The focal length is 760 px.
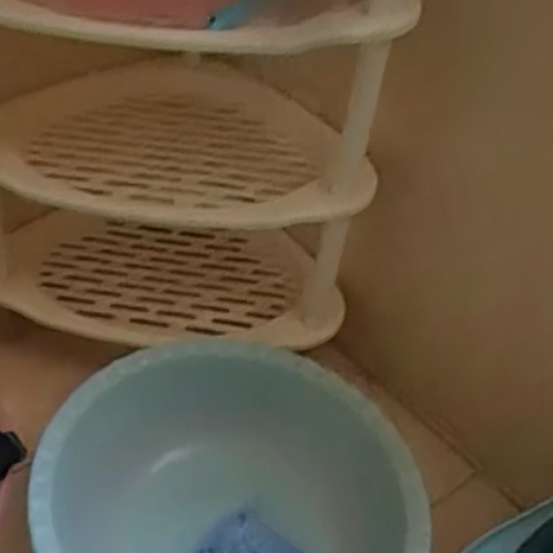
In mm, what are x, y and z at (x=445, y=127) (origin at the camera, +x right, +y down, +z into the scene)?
(181, -165, 875)

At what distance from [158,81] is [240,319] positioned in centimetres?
33.3

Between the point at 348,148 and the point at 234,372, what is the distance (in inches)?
11.25

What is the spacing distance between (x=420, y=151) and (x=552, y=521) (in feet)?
1.407

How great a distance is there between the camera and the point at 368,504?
2.764 ft

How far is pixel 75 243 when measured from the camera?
1.045 meters

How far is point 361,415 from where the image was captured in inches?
34.30

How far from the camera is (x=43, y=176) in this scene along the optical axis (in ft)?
2.744

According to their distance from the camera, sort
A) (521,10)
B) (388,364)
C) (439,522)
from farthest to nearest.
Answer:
(388,364) > (439,522) > (521,10)

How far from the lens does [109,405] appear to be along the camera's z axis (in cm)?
82.6

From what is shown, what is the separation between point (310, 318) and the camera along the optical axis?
0.947 m

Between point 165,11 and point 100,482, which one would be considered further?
point 165,11

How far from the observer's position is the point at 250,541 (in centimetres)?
74.7

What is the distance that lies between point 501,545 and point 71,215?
26.89 inches

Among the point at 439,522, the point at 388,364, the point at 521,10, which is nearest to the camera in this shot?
the point at 521,10

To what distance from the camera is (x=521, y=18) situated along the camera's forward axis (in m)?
0.740

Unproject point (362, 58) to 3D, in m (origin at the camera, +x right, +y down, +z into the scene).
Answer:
(0.075, -0.199, 0.708)

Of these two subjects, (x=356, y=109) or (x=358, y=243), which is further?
(x=358, y=243)

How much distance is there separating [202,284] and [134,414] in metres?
0.239

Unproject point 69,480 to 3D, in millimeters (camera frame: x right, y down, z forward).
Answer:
(-216, 212, 766)

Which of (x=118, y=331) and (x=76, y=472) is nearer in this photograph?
(x=76, y=472)

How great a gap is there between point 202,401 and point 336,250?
0.769 feet

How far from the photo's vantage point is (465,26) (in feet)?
2.525
